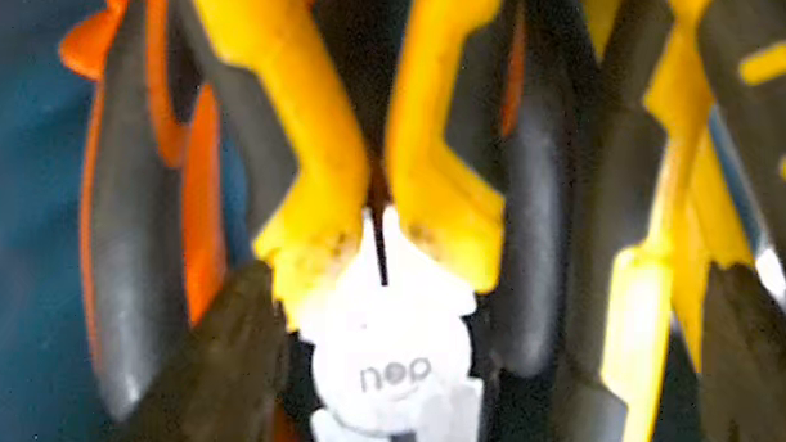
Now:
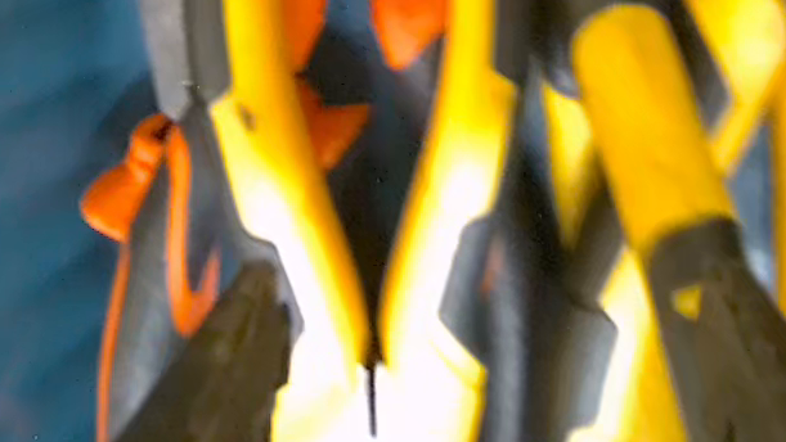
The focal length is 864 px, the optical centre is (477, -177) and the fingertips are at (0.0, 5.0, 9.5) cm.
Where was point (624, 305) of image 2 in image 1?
[671, 101]
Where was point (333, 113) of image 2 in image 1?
out of view
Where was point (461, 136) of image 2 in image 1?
out of view
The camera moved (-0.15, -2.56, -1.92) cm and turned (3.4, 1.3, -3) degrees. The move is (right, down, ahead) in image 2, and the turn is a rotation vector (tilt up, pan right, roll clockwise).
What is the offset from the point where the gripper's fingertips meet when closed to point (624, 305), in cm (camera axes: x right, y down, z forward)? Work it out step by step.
In image 1: (671, 101)
Lens distortion: small, but non-square pixels can throw off triangulation
Estimated depth ≈ 12.6 cm
Right of the camera ≈ 2.1 cm
Down from the camera ≈ 6.6 cm
From the fingertips = (right, down, depth) − fingertips = (2.1, 6.6, 12.6) − (0.0, 5.0, 9.5) = (2.1, 1.6, 3.1) cm
Between the fingers? no
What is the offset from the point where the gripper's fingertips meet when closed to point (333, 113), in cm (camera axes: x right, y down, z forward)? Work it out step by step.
In image 1: out of view, so can't triangulate
Estimated depth ≈ 15.4 cm
Right of the camera ≈ -2.6 cm
Down from the camera ≈ 4.9 cm
From the fingertips = (right, down, depth) − fingertips = (-2.6, 4.9, 15.4) − (0.0, 5.0, 9.5) = (-2.6, -0.1, 5.9) cm
Between the fingers? no
